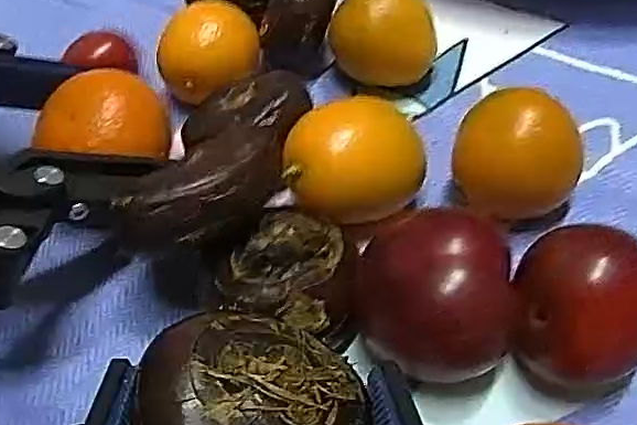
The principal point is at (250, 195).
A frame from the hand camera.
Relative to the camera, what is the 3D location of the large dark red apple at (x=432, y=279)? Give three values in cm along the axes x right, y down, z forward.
[3.7, 1.6, 14.2]
